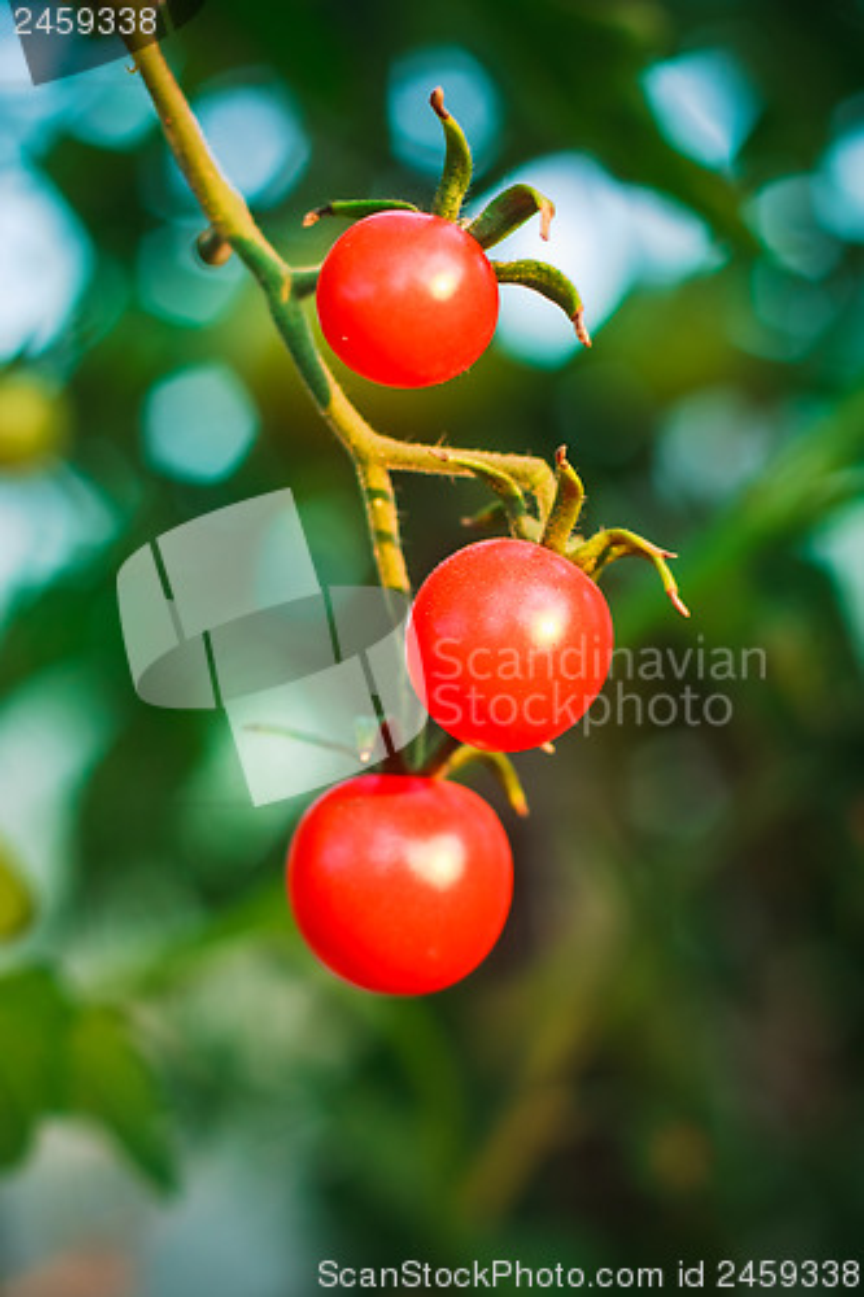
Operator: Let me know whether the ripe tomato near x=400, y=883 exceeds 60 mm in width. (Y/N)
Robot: N
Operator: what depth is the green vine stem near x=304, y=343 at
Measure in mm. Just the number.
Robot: 199
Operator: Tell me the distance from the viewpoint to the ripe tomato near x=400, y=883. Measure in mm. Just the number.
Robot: 213
